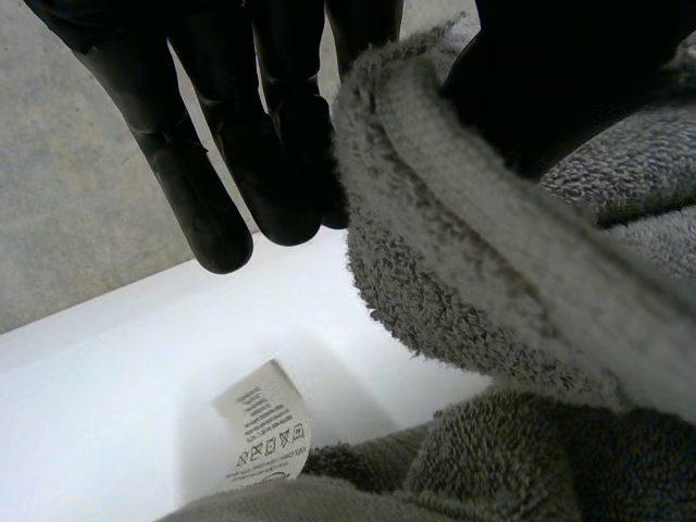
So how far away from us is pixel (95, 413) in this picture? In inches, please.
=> 13.2 inches
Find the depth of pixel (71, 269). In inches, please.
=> 21.6 inches
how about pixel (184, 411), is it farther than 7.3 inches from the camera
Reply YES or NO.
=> YES
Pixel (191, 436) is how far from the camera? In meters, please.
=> 0.286 meters
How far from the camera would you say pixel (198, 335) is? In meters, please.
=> 0.398 meters
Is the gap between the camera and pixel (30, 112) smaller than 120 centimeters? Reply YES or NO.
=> YES
